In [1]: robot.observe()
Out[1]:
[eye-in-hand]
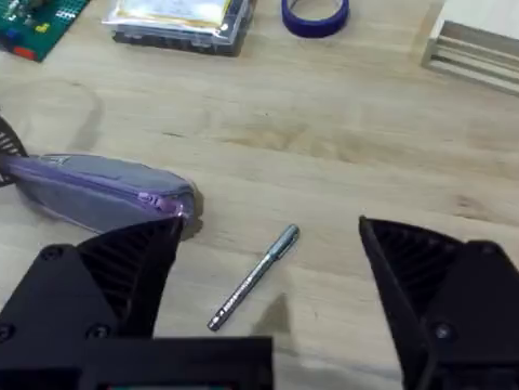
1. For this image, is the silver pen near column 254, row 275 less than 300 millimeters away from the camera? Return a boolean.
False
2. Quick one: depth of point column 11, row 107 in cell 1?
565 millimeters
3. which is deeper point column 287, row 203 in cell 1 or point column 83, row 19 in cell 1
Point column 83, row 19 in cell 1
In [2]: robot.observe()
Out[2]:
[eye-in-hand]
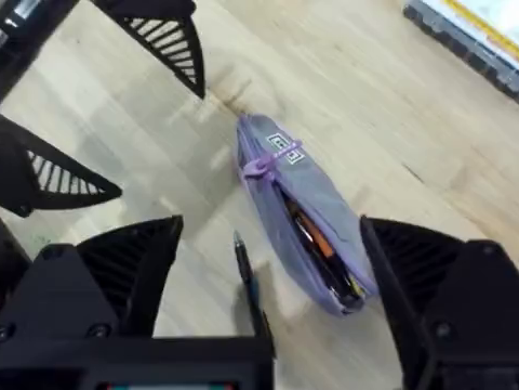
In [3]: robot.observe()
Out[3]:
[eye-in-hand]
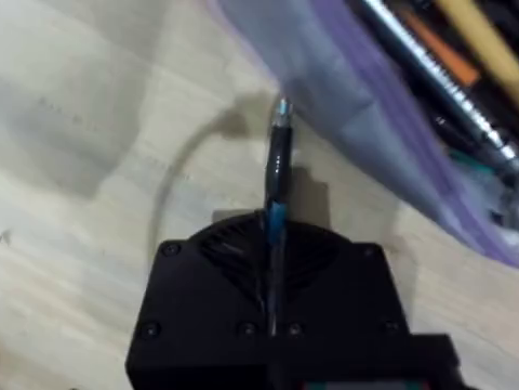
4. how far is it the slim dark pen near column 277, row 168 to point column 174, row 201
61 millimeters
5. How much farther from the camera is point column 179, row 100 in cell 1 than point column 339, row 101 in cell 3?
413 millimeters
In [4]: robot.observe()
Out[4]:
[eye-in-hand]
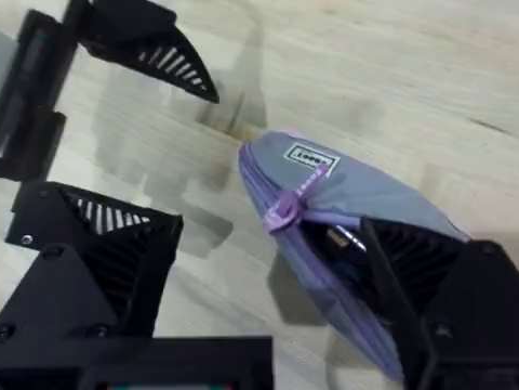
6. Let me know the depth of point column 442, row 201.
311 millimeters
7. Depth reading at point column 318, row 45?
370 millimeters
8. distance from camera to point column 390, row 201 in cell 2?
425 millimeters
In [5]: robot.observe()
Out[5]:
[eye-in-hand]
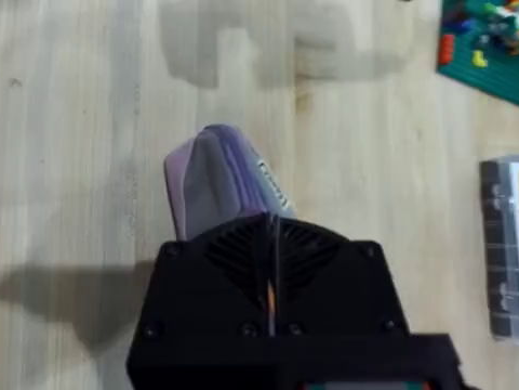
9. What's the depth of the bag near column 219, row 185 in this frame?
248 millimeters
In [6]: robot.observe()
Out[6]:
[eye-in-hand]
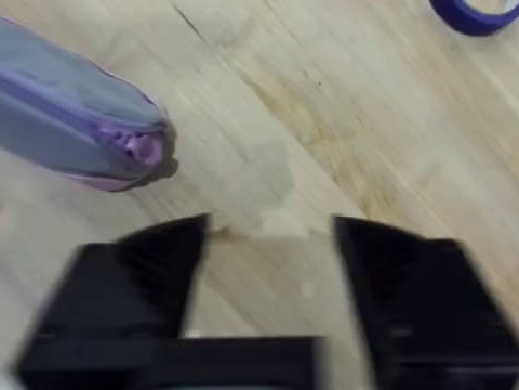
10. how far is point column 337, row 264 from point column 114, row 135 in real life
209 millimeters
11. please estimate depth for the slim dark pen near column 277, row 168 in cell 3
198 millimeters
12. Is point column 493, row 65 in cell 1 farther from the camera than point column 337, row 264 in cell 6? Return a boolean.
True
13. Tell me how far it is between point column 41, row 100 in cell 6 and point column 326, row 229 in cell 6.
232 millimeters
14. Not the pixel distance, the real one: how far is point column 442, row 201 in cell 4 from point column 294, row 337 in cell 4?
168 millimeters
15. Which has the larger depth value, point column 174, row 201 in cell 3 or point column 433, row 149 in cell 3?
Point column 174, row 201 in cell 3
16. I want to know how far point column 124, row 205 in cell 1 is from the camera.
392 millimeters
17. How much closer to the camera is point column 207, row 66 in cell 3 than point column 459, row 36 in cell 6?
170 millimeters
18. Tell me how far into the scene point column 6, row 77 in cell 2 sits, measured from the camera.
217 millimeters
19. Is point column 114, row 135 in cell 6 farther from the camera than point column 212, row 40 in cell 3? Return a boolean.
True
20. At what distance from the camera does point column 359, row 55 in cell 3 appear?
113 millimeters
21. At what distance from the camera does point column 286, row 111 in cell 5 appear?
361 millimeters
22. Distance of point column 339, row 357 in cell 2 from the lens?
399 millimeters
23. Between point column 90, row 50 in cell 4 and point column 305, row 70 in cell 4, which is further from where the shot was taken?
Point column 305, row 70 in cell 4
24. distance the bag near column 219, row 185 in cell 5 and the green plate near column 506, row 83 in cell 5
409 millimeters
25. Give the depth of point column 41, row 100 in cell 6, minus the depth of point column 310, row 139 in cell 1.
-262 millimeters
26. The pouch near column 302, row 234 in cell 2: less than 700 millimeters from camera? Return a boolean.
True
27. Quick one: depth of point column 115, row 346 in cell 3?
241 millimeters
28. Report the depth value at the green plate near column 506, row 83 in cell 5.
466 millimeters
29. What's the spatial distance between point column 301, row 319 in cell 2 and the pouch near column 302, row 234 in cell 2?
107 millimeters
